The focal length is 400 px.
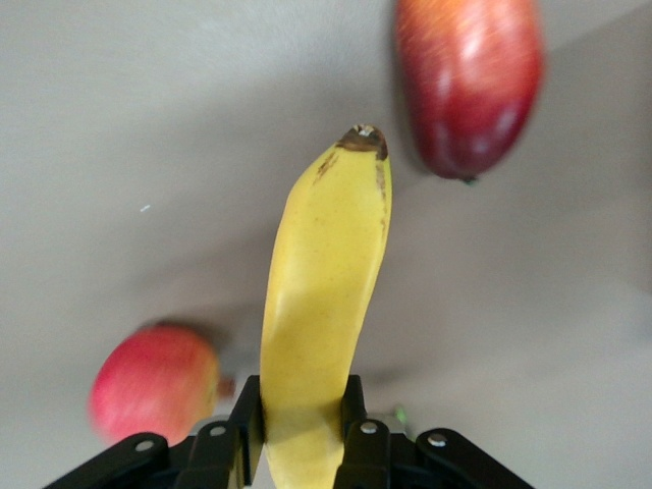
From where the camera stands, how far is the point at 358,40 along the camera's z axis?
20.4 cm

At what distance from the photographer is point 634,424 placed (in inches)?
14.31

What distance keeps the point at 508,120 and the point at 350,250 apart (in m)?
0.112

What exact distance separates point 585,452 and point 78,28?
0.516m

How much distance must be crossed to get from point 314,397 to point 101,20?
0.204 m

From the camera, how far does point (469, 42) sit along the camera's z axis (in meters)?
0.162

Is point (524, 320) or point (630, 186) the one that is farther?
point (524, 320)

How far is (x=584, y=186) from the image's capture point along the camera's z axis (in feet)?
0.827

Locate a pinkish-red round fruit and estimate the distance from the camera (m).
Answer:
[154, 382], 0.235 m

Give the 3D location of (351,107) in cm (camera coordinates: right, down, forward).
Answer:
(1.3, -7.9, 21.9)

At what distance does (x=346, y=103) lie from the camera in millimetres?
218

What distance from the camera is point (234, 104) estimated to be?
215 mm

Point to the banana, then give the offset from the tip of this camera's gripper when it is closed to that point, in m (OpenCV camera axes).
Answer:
(326, 286), offset (0.010, -0.051, -0.042)

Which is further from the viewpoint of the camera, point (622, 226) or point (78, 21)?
point (622, 226)

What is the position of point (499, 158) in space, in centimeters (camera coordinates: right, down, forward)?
(8.5, -4.5, 19.5)

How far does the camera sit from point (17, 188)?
0.228 m

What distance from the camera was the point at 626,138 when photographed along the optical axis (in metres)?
0.239

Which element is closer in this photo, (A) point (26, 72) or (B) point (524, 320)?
(A) point (26, 72)

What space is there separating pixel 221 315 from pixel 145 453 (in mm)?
175
